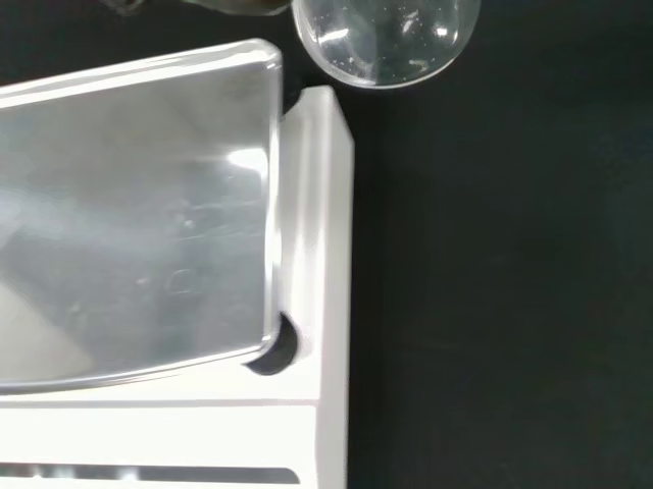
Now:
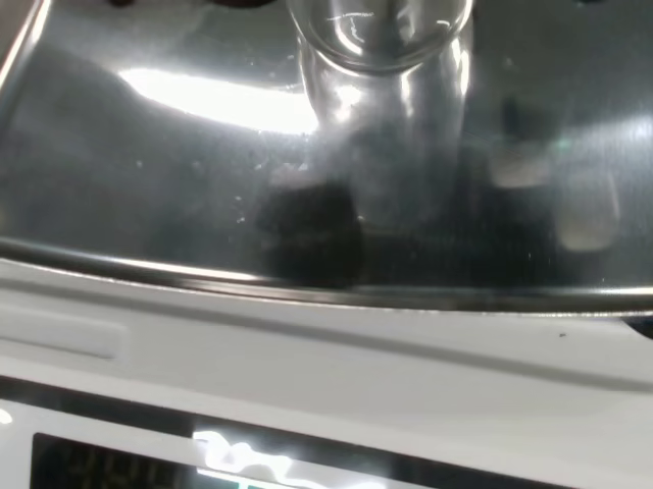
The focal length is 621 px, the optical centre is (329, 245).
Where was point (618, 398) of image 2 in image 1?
[253, 410]
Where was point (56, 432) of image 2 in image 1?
out of view
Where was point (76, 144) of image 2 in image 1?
out of view
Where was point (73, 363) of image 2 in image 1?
out of view
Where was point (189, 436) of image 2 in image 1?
[30, 477]
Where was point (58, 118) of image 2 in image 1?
out of view
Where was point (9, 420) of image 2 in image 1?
out of view
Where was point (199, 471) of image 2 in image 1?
out of view
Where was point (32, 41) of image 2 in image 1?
out of view
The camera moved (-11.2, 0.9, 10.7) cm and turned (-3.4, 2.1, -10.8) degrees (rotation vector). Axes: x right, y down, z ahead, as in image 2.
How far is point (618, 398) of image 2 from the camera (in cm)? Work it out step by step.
Same point in image 1: (253, 410)
Lens distortion: small
With the camera's turn undone = (253, 410) rotated by (3.4, -2.1, 10.8) degrees = (205, 353)
Parallax in x = 205 - 618 = -413 px
Pixels from centre = 205 - 329 = -124 px
Depth = (focal length · move right - pixels from centre · move ahead) / parallax = (621 · (-11.2) - (-124) · 10.7) / (-413) = (-6955.2 - (-1326.8)) / (-413) = -5628.4 / (-413) = 13.6 cm
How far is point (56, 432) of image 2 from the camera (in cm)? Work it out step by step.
Same point in image 1: out of view, so can't triangulate
Depth by eye ≈ 15.7 cm
